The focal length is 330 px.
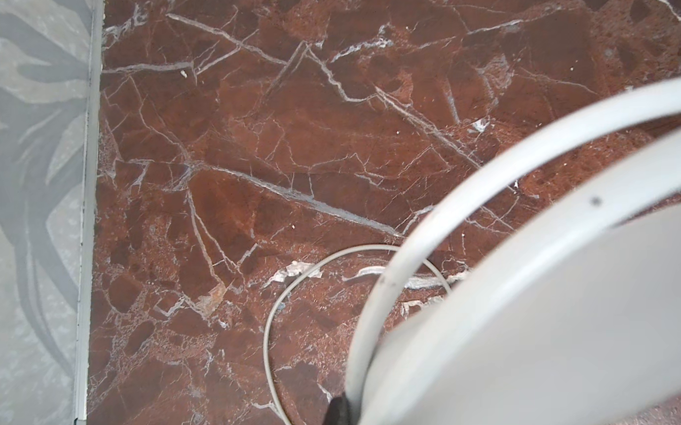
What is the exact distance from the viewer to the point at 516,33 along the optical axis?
265 mm

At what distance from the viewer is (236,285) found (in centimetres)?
30.3

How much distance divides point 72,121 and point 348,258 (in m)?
0.37

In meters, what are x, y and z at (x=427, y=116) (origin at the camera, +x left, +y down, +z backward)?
(-0.073, -0.074, -0.276)

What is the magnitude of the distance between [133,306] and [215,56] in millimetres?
237

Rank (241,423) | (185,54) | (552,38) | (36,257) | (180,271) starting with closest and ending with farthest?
1. (552,38)
2. (241,423)
3. (180,271)
4. (185,54)
5. (36,257)

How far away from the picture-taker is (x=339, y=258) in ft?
0.93

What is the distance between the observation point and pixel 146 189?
33.7 centimetres

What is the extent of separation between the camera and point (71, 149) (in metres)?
0.41

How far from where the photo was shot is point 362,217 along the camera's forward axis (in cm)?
28.1

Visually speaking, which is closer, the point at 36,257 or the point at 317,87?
the point at 317,87

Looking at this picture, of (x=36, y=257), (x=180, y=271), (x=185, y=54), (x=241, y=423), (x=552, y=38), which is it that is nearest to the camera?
(x=552, y=38)

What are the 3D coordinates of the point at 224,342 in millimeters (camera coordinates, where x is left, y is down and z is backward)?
(103, 110, -301)

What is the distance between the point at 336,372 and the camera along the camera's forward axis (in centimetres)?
27.2

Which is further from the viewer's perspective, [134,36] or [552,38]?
[134,36]

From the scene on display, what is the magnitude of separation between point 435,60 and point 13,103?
16.39 inches

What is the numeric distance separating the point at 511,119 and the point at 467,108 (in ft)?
0.12

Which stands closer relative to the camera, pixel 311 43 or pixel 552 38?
pixel 552 38

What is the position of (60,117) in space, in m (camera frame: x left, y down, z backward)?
(0.316, -0.100, -0.402)

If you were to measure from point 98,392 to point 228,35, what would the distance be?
1.132 feet

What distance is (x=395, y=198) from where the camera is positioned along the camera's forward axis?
0.28m

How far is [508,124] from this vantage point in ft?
0.85

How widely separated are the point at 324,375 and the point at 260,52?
0.913ft
